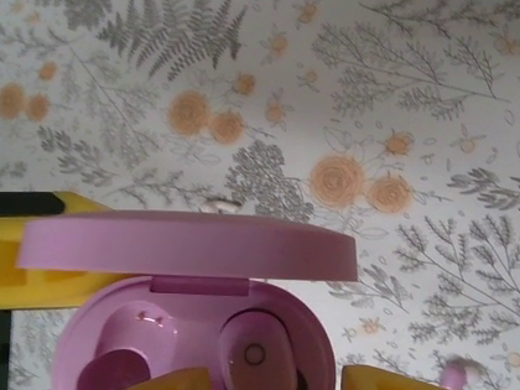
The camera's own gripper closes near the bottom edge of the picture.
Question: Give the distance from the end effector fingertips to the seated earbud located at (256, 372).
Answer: My estimate: 0.6 centimetres.

